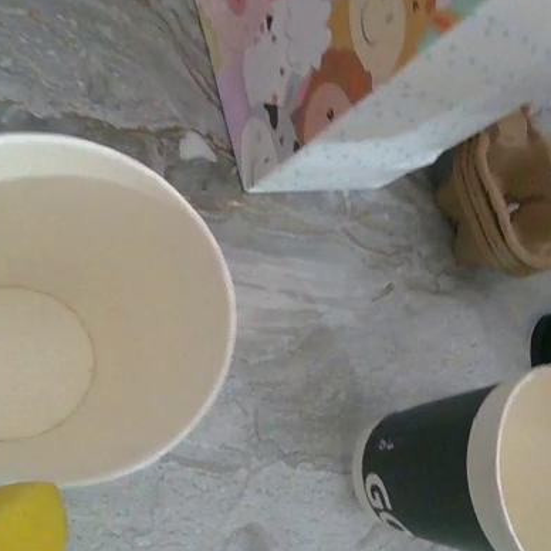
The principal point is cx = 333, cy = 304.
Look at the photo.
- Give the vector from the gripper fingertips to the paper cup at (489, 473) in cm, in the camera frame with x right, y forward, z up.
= 5.9, 12.3, -3.0
